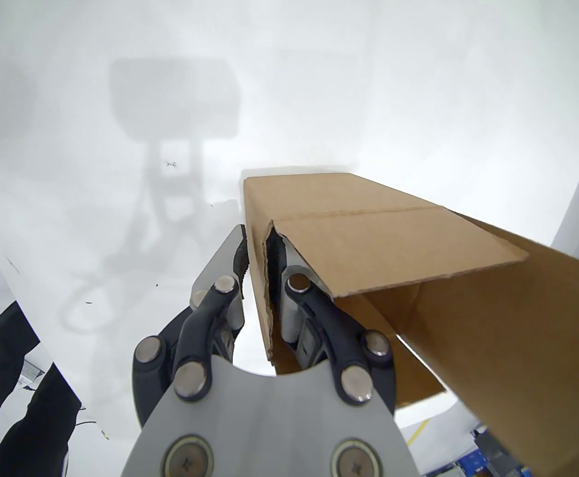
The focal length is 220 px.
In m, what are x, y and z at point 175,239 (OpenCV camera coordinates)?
(-0.090, 0.002, 0.165)

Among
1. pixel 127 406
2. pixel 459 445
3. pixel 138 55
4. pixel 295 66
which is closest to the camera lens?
pixel 138 55

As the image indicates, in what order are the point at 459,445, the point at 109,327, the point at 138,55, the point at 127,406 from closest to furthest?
the point at 138,55 < the point at 109,327 < the point at 127,406 < the point at 459,445

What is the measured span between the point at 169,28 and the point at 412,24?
162mm

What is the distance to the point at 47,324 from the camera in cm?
16.5

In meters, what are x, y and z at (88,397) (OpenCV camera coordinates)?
(-0.210, 0.167, 0.207)

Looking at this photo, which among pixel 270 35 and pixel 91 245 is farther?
pixel 91 245

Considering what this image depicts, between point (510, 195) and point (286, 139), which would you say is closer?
point (286, 139)

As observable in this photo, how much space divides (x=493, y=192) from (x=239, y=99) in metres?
0.273

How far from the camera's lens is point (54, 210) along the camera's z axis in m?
0.134

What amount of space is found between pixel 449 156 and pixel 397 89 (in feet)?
0.274

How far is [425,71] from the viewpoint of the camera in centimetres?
16.1

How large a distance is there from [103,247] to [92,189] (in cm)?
4.4

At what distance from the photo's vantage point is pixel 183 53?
0.389ft

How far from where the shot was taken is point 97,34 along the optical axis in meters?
0.103

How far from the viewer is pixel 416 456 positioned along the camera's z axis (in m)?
2.798

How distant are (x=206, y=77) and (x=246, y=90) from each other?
0.025 meters

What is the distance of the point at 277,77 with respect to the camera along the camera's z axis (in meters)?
0.138

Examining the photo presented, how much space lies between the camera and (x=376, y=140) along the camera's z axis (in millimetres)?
174

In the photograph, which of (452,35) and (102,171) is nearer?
(102,171)

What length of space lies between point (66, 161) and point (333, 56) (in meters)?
0.186

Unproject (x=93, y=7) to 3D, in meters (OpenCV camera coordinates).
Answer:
(-0.106, -0.126, 0.096)

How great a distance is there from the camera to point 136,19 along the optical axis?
10.5cm
